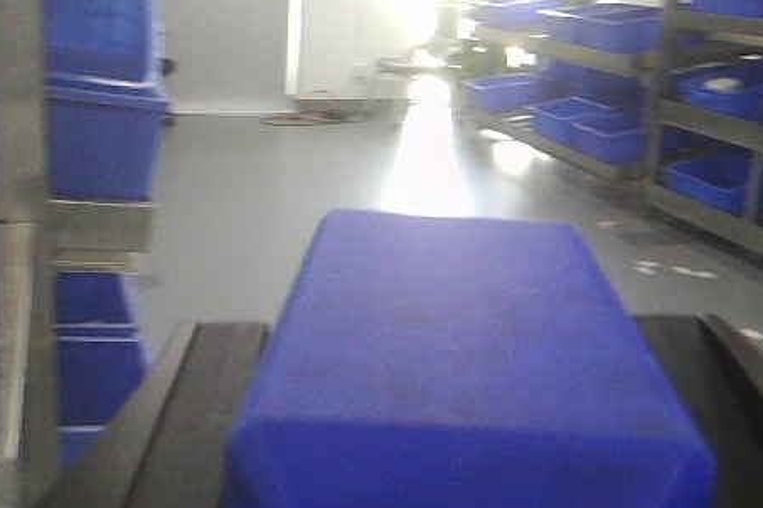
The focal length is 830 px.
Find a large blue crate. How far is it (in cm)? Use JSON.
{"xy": [460, 411], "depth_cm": 7.3}
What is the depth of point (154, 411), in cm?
9.2
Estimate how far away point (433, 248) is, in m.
0.10
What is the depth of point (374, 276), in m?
0.10
